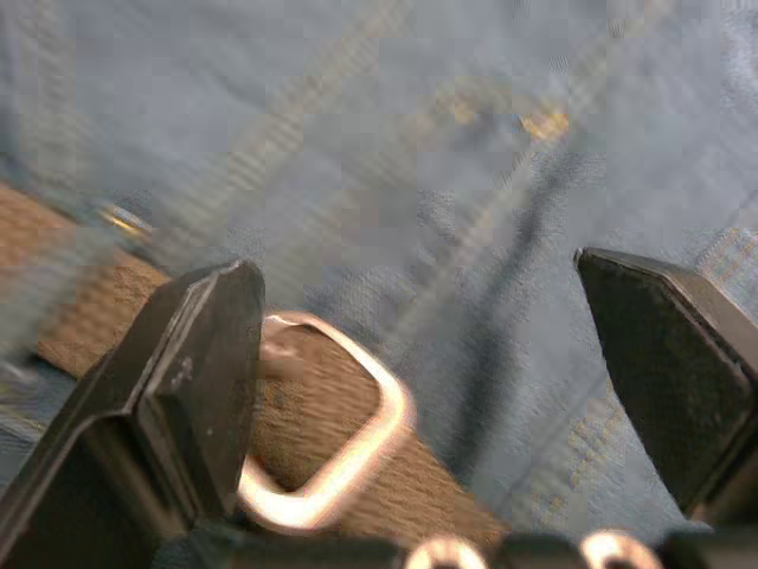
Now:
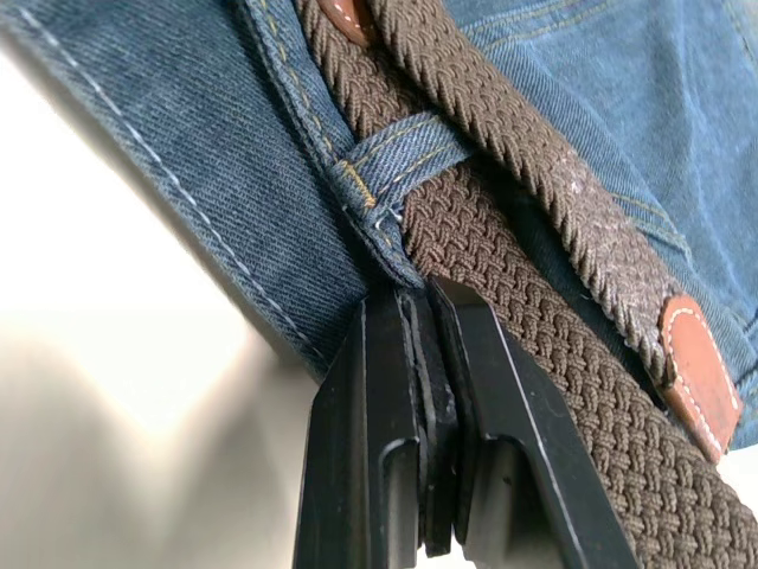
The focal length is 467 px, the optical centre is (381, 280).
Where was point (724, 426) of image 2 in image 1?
out of view
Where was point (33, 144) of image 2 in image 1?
out of view
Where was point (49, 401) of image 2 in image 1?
out of view
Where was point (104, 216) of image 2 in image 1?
out of view
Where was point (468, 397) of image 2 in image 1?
on the gripper
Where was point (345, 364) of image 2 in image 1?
on the gripper
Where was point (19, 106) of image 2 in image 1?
out of view
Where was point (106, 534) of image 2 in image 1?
out of view
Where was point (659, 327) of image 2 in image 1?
out of view
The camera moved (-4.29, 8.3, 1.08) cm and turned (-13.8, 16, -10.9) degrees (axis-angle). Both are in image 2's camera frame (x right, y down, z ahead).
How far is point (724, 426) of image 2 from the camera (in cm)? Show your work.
Match in image 1: out of view, so can't triangulate
Estimated depth ~ 10.7 cm
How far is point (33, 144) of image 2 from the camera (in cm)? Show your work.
Match in image 1: out of view, so can't triangulate
Estimated depth ~ 7.3 cm
